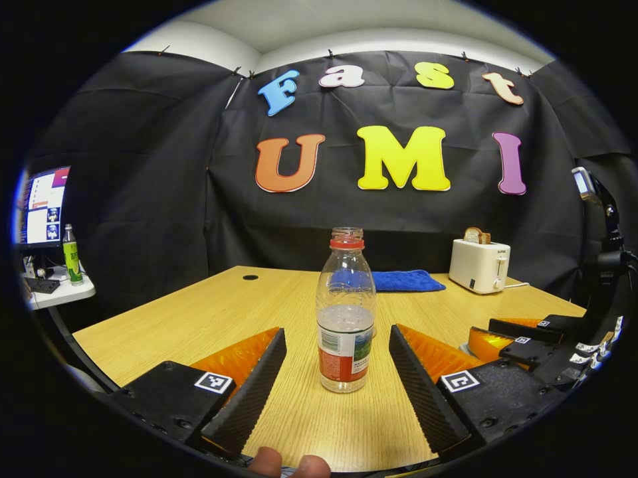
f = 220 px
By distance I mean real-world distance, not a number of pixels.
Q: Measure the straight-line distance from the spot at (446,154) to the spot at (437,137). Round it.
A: about 8 centimeters
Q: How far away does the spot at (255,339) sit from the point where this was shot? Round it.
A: about 12 centimeters
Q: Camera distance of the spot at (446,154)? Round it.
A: about 61 centimeters
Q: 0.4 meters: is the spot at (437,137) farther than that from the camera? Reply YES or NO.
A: YES
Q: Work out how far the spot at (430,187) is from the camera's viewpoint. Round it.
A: about 64 centimeters
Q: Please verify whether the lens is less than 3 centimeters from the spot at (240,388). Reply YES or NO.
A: NO
